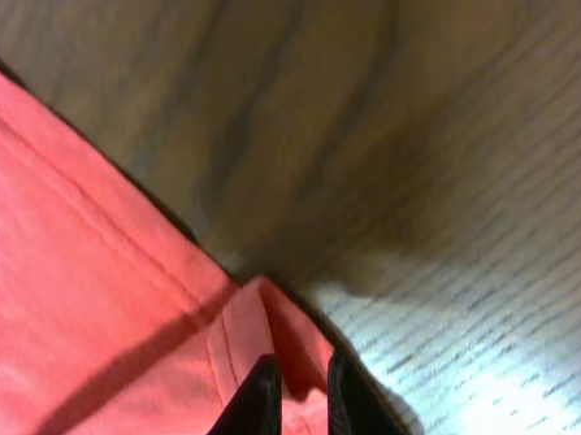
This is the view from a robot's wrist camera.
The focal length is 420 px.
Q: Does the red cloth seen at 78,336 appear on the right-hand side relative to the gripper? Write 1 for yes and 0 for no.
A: 0
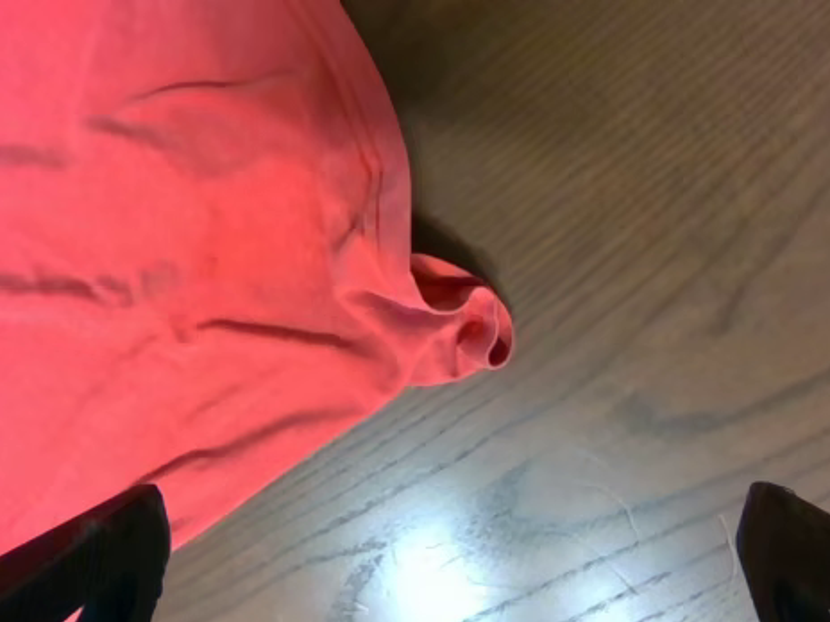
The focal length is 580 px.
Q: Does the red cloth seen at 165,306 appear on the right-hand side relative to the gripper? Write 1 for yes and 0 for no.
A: 0
